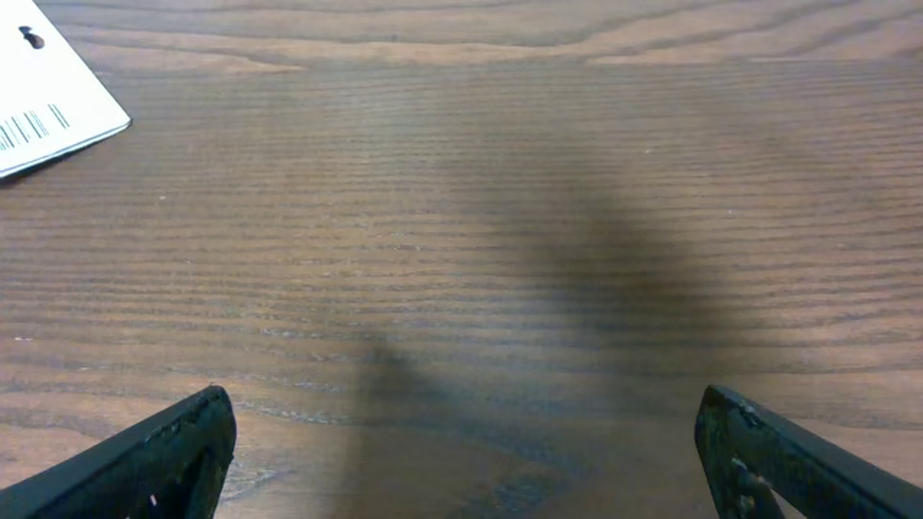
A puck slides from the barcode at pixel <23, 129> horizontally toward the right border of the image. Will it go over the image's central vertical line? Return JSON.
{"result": "yes"}
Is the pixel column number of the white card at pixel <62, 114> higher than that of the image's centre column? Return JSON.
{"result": "no"}
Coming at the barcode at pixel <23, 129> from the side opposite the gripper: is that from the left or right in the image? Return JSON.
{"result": "left"}
